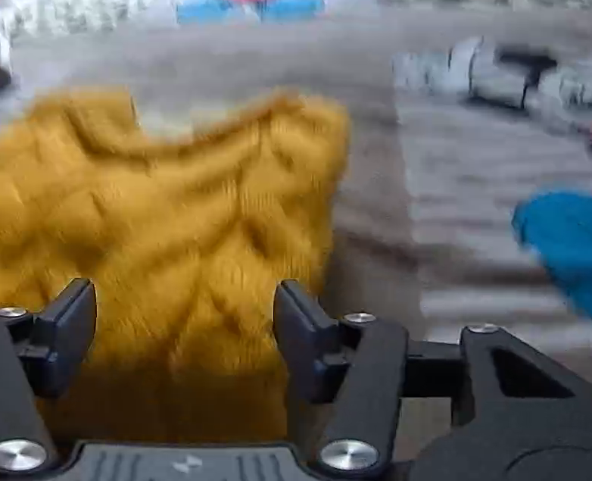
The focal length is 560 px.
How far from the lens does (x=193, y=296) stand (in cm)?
16.6

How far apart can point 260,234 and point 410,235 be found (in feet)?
0.342

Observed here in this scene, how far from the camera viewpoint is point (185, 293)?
0.545ft

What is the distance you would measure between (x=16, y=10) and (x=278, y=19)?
1.724 ft

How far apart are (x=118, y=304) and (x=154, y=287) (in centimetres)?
1.3

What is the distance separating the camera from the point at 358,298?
0.239 metres

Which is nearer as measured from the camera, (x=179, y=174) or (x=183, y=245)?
(x=183, y=245)

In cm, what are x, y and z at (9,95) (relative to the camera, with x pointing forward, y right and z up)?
(46.3, -26.4, 13.2)

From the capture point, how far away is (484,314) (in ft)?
0.736

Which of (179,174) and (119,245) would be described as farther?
(179,174)

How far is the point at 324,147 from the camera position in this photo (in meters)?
0.238

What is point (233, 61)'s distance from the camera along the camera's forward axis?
48.0cm

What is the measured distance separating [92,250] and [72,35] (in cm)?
53.9

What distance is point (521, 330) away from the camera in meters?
0.215

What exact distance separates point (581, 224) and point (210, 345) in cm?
20.5

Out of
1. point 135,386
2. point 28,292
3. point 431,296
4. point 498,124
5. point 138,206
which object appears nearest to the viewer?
point 135,386

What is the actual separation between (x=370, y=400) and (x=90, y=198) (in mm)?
161

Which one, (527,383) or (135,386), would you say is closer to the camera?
(527,383)

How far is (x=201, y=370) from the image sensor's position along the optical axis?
0.496 feet

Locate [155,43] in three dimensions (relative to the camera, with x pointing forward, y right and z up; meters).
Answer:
(0.551, -0.144, 0.205)

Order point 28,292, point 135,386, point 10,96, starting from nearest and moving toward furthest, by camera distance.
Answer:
1. point 135,386
2. point 28,292
3. point 10,96

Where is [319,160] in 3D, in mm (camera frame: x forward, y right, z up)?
(230, 10, 32)

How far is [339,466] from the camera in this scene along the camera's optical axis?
0.060 meters
